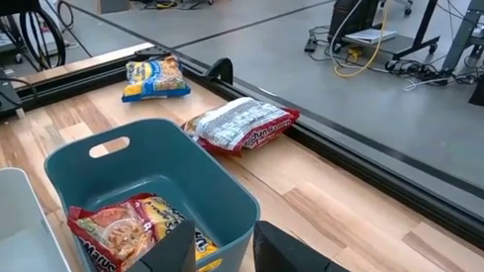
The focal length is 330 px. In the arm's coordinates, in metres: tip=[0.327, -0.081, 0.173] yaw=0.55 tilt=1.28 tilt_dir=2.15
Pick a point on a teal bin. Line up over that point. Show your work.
Teal bin: at (162, 166)
Where the gripper would land: below the picture
Error right in the picture ≈ -0.069 m
Error up in the picture ≈ 0.265 m
Picture right, in the arm's axes = (cos(yaw), sin(yaw)) = (cos(0.55), sin(0.55)) = (0.853, 0.523)
Picture up, in the arm's axes = (-sin(yaw), cos(yaw)) = (-0.523, 0.853)
Move = error right * picture right + error up * picture up = -0.069 * (0.853, 0.523) + 0.265 * (-0.523, 0.853) = (-0.197, 0.190) m
New position = tip + move = (0.327, -0.081) + (-0.197, 0.190) = (0.130, 0.109) m
Distance to move = sqrt((-0.197)^2 + 0.190^2) = 0.274 m
Lined up before moving (within 0.02 m)? 0.274 >= 0.02, so no
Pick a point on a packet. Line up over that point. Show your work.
Packet: at (235, 128)
Where the gripper would land: below the picture
Error right in the picture ≈ 0.027 m
Error up in the picture ≈ 0.306 m
Picture right, in the arm's axes = (cos(yaw), sin(yaw)) = (cos(0.55), sin(0.55)) = (0.853, 0.523)
Picture up, in the arm's axes = (-sin(yaw), cos(yaw)) = (-0.523, 0.853)
Move = error right * picture right + error up * picture up = 0.027 * (0.853, 0.523) + 0.306 * (-0.523, 0.853) = (-0.137, 0.275) m
New position = tip + move = (0.327, -0.081) + (-0.137, 0.275) = (0.190, 0.194) m
Distance to move = sqrt((-0.137)^2 + 0.275^2) = 0.307 m
Lined up before moving (within 0.02 m)? 0.307 >= 0.02, so no
